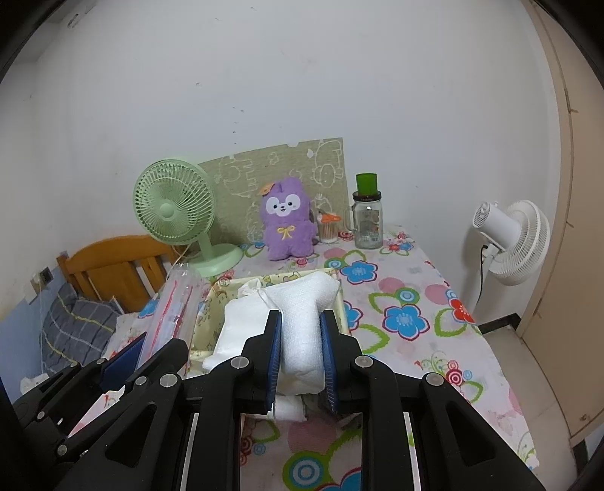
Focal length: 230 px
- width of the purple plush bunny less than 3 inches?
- No.
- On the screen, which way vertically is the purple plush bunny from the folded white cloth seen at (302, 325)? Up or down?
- Up.
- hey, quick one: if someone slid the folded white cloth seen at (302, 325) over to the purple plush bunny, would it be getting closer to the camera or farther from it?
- Farther.
